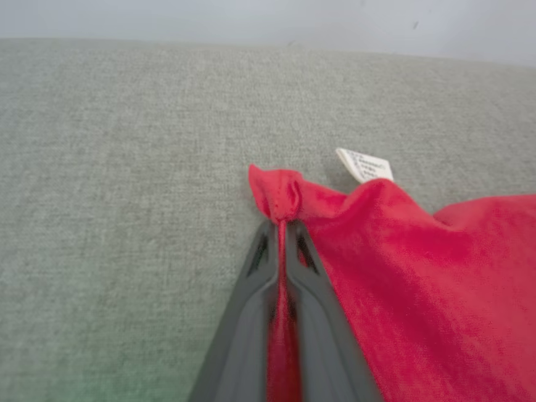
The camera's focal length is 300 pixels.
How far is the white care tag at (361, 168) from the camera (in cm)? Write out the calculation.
Actual span ≈ 2.2 cm
Edge pixels: (342, 163), (393, 177)
Apparent span = sqrt((393 - 342)^2 + (177 - 163)^2) = 53 px
Depth = focal length * actual span / apparent span = 300 * 2.2 / 53 = 12.5 cm
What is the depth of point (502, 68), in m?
0.194
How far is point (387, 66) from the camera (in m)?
0.178
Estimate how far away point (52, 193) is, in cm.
10.4
